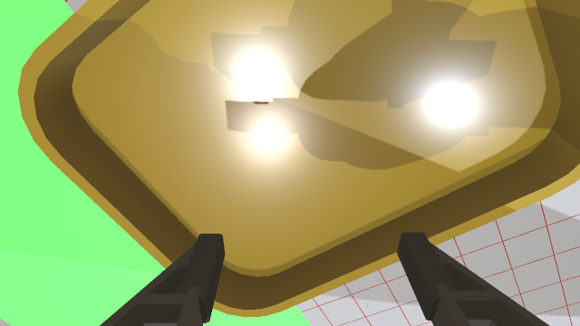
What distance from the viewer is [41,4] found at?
16.9 cm

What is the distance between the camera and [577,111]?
0.551 feet

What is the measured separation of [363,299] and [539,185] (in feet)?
0.495

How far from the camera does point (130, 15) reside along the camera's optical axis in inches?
6.48

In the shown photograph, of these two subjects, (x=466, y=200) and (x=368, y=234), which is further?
(x=368, y=234)

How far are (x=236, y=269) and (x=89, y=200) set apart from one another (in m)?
0.117

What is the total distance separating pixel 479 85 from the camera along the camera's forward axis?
176 millimetres

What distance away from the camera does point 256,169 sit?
204 mm

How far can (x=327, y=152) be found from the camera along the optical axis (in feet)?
0.645

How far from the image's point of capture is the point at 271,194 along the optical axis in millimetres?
211

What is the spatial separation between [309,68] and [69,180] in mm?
182

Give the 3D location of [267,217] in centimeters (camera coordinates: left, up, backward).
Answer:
(1.6, -3.8, -22.0)

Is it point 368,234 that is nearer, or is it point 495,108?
point 495,108

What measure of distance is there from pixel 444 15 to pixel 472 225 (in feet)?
0.385

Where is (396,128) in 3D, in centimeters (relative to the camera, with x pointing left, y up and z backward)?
(-6.4, 2.1, -18.8)

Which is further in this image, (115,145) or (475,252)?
(475,252)

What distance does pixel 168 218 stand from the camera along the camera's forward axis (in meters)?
0.219
